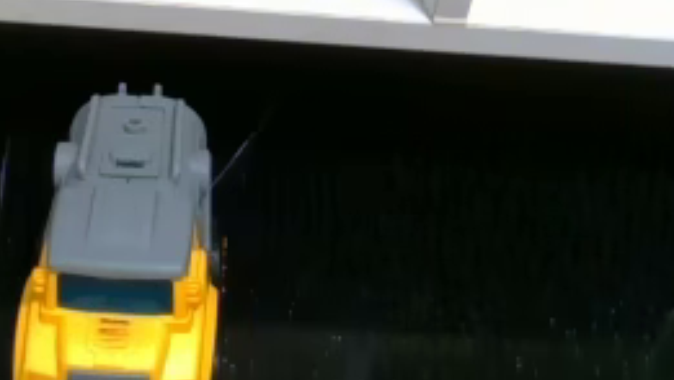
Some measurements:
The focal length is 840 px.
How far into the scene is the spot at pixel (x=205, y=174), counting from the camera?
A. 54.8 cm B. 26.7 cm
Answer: B
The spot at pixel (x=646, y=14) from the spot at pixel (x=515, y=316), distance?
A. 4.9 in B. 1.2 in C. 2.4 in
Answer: A
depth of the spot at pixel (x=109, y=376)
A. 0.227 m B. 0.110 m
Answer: A
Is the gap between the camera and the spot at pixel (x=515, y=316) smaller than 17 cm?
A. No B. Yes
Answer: A
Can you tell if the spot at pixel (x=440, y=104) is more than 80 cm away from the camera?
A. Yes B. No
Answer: B
